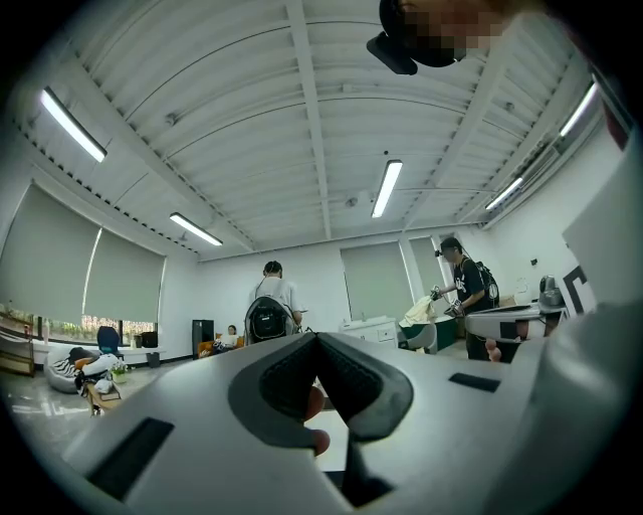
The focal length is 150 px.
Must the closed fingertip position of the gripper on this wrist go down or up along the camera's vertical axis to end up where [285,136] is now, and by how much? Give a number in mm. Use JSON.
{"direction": "up", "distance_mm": 1307}

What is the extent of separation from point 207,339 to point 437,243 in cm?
609.1

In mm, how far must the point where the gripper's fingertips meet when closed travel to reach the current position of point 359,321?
3119

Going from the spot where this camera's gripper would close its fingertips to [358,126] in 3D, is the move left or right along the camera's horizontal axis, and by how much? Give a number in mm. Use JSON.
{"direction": "right", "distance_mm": 415}

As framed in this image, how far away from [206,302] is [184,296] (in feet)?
1.91

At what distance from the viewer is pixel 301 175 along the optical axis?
1.86 metres

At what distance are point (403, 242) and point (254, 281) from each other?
3676mm

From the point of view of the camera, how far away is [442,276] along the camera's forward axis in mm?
3111

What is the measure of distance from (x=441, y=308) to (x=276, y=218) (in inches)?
162.77

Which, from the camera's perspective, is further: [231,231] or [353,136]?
[231,231]

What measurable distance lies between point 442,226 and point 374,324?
10.738 ft

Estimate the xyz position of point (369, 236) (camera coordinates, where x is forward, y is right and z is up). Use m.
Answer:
(3.536, 1.241, 0.489)

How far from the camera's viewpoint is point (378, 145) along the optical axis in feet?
4.91

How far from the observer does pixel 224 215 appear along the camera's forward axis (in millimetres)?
2361

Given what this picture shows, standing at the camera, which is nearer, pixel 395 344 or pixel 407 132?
pixel 407 132

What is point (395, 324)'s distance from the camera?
7.891 ft

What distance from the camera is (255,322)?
3.051ft

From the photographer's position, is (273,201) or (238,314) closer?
(273,201)

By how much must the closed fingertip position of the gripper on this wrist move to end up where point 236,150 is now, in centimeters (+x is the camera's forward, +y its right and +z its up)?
(123.8, -89.7, 122.6)

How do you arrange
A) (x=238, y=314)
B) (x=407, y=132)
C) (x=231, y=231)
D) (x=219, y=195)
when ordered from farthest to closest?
(x=238, y=314) > (x=231, y=231) > (x=219, y=195) > (x=407, y=132)

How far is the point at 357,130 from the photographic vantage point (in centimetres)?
131.6

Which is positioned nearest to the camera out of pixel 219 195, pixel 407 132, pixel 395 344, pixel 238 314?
pixel 407 132

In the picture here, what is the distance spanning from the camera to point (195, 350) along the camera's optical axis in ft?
8.51

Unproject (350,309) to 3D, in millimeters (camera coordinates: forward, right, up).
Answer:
(3099, 689, -1113)

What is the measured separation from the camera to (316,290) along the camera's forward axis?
3.22 metres

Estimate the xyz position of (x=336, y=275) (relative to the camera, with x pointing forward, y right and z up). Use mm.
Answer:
(3291, 401, -395)

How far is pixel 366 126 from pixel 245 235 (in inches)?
115.06
